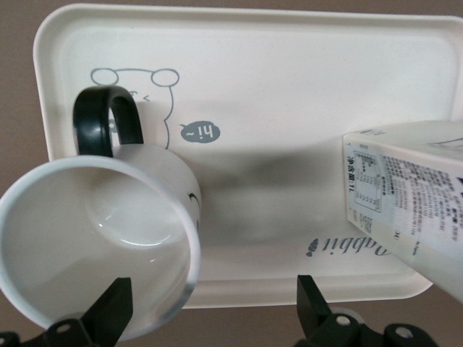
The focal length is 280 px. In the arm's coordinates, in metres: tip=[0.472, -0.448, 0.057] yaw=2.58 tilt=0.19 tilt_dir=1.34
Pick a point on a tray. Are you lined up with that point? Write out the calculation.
Tray: pixel (253, 93)
Going straight down, the gripper lands at: (215, 235)
Offset right in the picture ≈ 0.031 m
Offset up in the picture ≈ 0.107 m
Picture right, in the arm's axes = (cos(yaw), sin(yaw)) = (cos(2.58), sin(2.58)) = (-0.846, 0.533)
Picture up, in the arm's axes = (-sin(yaw), cos(yaw)) = (-0.533, -0.846)
Move = offset right * picture right + offset up * picture up = 0.031 * (-0.846, 0.533) + 0.107 * (-0.533, -0.846) = (-0.083, -0.074) m
Target = tip + move = (0.472, -0.448) + (-0.083, -0.074) = (0.389, -0.522) m
Length of the move = sqrt((-0.083)^2 + (-0.074)^2) = 0.111 m
Lined up (within 0.02 m)? 0.111 >= 0.02, so no
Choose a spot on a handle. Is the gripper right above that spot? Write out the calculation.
Handle: pixel (94, 103)
Going straight down, the gripper lands at: (215, 235)
Offset right in the picture ≈ -0.053 m
Offset up in the picture ≈ 0.104 m
Picture right, in the arm's axes = (cos(yaw), sin(yaw)) = (cos(2.58), sin(2.58)) = (-0.846, 0.533)
Picture up, in the arm's axes = (-sin(yaw), cos(yaw)) = (-0.533, -0.846)
Move = offset right * picture right + offset up * picture up = -0.053 * (-0.846, 0.533) + 0.104 * (-0.533, -0.846) = (-0.011, -0.116) m
Target = tip + move = (0.472, -0.448) + (-0.011, -0.116) = (0.461, -0.564) m
Length of the move = sqrt((-0.011)^2 + (-0.116)^2) = 0.117 m
Lined up (within 0.02 m)? 0.117 >= 0.02, so no
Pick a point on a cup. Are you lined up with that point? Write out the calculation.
Cup: pixel (98, 216)
Going straight down, the gripper lands at: (215, 235)
Offset right in the picture ≈ -0.087 m
Offset up in the picture ≈ 0.022 m
Picture right, in the arm's axes = (cos(yaw), sin(yaw)) = (cos(2.58), sin(2.58)) = (-0.846, 0.533)
Picture up, in the arm's axes = (-sin(yaw), cos(yaw)) = (-0.533, -0.846)
Move = offset right * picture right + offset up * picture up = -0.087 * (-0.846, 0.533) + 0.022 * (-0.533, -0.846) = (0.062, -0.065) m
Target = tip + move = (0.472, -0.448) + (0.062, -0.065) = (0.534, -0.513) m
Length of the move = sqrt(0.062^2 + (-0.065)^2) = 0.090 m
Lined up (within 0.02 m)? 0.090 >= 0.02, so no
